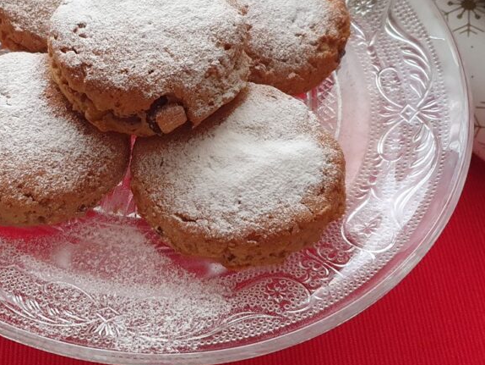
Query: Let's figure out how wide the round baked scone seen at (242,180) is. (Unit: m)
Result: 0.070 m
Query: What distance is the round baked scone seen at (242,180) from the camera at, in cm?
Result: 32.9 cm
